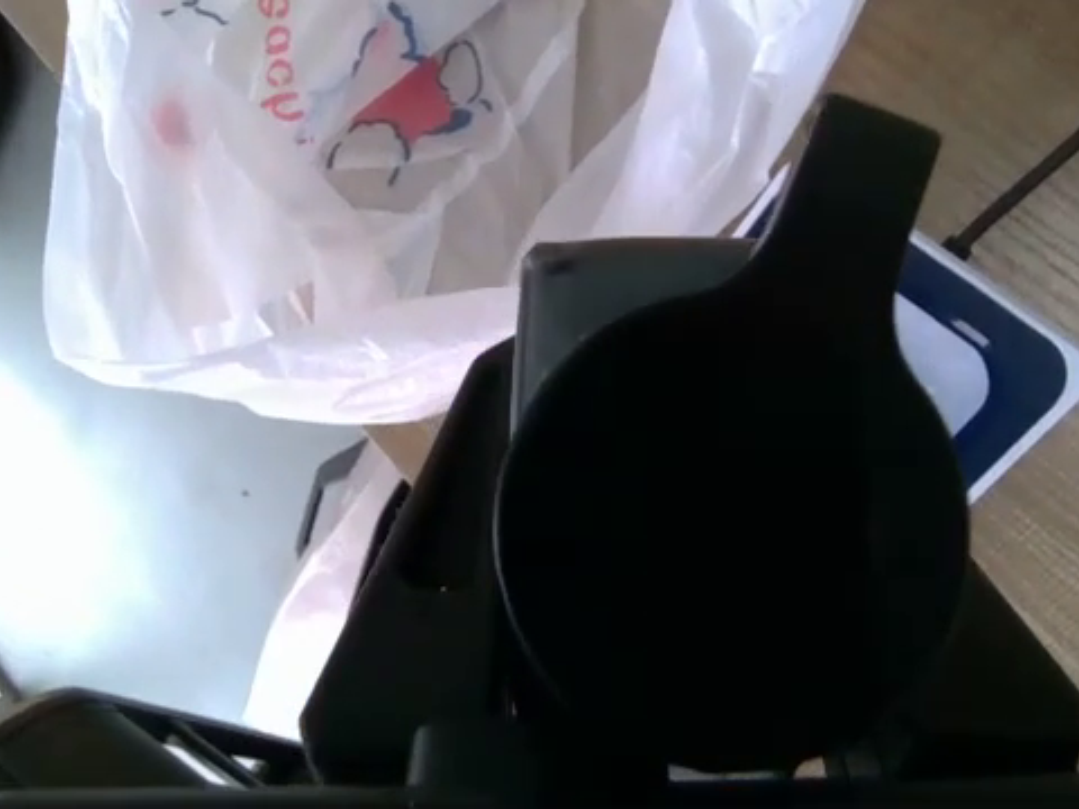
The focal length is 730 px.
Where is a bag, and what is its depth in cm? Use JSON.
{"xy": [329, 153], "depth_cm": 31.9}
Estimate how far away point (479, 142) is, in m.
0.300
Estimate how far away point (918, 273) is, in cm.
22.6
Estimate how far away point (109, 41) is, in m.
0.218
